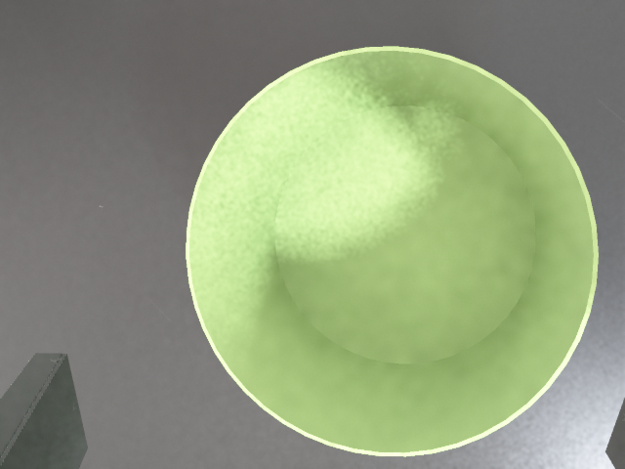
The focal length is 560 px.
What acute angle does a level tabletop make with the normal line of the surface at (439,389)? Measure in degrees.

5°.

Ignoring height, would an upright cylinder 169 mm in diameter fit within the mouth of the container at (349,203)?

No.

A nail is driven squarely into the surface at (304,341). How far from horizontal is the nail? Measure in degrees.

5°.

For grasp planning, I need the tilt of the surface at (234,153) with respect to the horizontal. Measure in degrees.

86°.

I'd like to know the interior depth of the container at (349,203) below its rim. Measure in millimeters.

60 mm.

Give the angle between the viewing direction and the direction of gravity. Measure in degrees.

15°.

